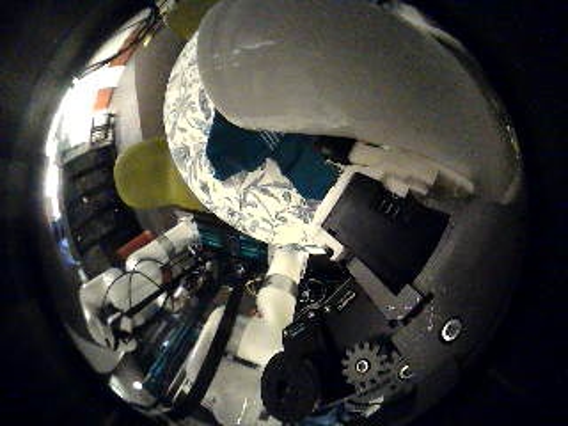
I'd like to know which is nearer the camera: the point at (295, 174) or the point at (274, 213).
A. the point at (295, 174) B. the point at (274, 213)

A

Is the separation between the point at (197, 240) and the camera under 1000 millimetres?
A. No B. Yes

B

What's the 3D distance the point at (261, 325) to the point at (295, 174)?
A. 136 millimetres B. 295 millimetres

B

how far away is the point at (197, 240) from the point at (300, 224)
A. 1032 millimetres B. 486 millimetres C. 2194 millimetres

B

